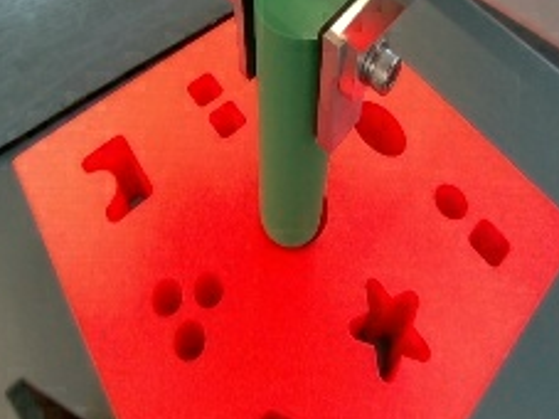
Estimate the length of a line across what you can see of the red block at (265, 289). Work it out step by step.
Real size ≈ 22.7 cm
Endpoints: (106, 391), (491, 146)
Size in the image = sqrt((491 - 106)^2 + (391 - 146)^2) = 456 px
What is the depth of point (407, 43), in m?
0.346
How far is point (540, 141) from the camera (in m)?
0.298
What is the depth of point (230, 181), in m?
0.213
